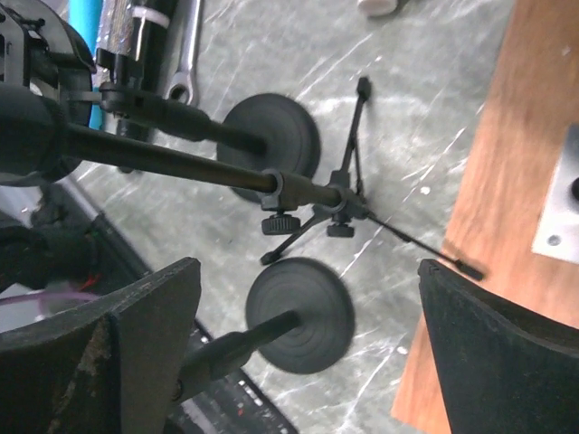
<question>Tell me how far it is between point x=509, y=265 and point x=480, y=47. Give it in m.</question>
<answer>0.182</answer>
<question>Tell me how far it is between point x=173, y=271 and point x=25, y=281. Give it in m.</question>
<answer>0.353</answer>
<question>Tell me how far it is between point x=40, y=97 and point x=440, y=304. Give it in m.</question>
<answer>0.126</answer>
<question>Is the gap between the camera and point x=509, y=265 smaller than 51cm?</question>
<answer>yep</answer>
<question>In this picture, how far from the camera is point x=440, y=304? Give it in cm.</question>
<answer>11.7</answer>
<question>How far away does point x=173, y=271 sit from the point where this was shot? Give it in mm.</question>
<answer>127</answer>
